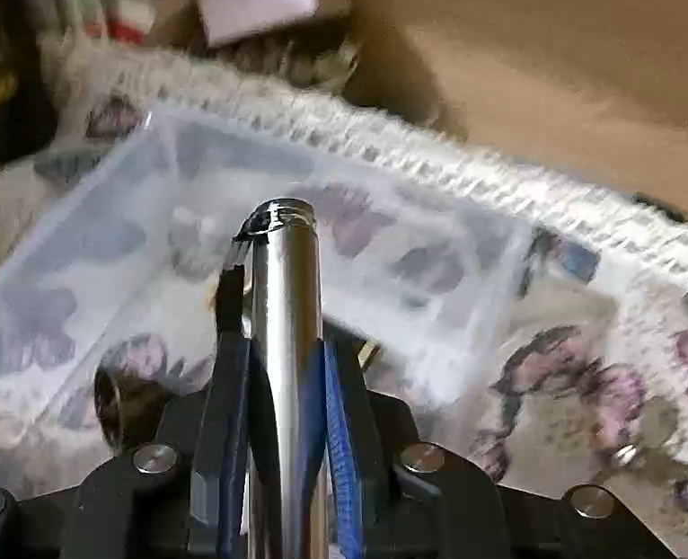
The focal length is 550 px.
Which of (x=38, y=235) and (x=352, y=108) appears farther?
(x=352, y=108)

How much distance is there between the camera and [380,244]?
276mm

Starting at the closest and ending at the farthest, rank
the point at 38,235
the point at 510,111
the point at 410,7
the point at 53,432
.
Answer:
the point at 38,235 → the point at 53,432 → the point at 410,7 → the point at 510,111

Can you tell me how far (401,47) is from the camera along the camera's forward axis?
345mm

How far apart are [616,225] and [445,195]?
101 millimetres

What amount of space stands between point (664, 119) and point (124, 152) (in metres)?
0.320

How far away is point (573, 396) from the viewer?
0.236m

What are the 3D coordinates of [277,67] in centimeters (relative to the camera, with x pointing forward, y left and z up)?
(29.2, 3.6, 11.7)

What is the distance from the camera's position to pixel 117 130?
0.308m

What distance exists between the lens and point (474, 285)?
26.9 centimetres

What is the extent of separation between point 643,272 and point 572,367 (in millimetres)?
83

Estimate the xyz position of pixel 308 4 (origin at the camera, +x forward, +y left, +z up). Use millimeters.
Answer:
(273, 17, 147)

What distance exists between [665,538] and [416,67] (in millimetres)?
314

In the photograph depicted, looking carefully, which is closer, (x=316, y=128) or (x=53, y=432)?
(x=53, y=432)

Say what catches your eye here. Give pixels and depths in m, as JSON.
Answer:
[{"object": "silver metal tube", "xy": [286, 413], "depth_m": 0.105}, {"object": "bin", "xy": [115, 288], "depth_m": 0.246}]

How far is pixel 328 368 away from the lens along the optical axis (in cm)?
11.0

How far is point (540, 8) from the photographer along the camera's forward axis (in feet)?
0.961

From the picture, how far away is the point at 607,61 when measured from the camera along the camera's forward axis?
0.981 ft
